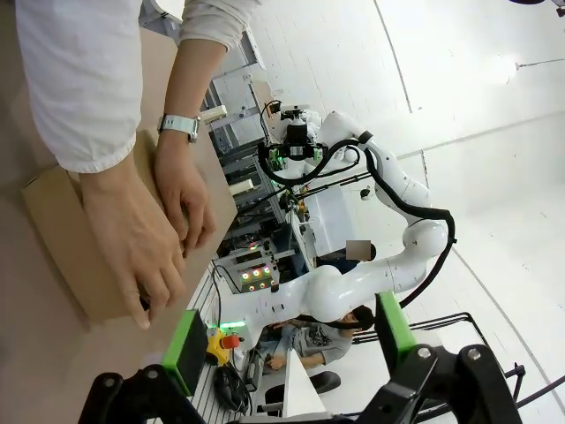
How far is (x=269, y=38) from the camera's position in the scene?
359.8 cm

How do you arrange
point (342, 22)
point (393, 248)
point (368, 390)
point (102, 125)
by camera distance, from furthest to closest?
point (393, 248) → point (342, 22) → point (368, 390) → point (102, 125)

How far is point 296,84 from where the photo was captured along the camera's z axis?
3823 mm

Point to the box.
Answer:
(66,239)

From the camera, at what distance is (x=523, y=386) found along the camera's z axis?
1.766 metres

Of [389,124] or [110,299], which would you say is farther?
[389,124]

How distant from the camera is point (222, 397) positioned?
2.538 feet

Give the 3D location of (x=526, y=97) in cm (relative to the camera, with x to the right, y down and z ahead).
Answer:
(348.9, -171.4, 341.9)

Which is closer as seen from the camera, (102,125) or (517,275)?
(102,125)

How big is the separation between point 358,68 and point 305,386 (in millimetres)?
3644

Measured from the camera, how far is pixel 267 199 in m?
2.413

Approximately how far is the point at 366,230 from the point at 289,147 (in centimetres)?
385.2

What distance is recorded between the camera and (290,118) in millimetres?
812

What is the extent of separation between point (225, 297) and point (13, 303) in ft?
2.496

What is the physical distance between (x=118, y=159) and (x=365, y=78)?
4.039 metres

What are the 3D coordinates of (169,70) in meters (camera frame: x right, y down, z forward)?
(-0.305, -0.390, 0.753)

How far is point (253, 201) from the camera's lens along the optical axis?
253.4 cm

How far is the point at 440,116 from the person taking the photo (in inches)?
147.95
